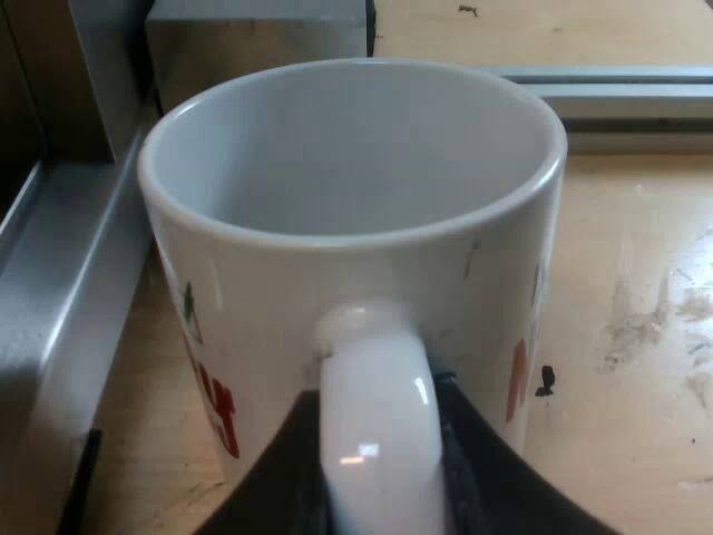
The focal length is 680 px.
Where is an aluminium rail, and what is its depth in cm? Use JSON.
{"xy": [624, 95], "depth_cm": 29.3}
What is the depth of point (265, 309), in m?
0.11
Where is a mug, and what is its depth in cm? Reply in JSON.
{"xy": [357, 190], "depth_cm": 17.4}
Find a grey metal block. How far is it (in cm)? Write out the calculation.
Position in the image: (256, 33)
Edge pixels: (152, 56), (367, 56)
Apparent size = 367 - 152 = 215 px
True size: about 7.5 cm
Distance from the camera = focal length * true size / apparent size = 680 * 7.5 / 215 = 23.7 cm
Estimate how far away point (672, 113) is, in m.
0.30
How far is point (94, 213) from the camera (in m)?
0.20
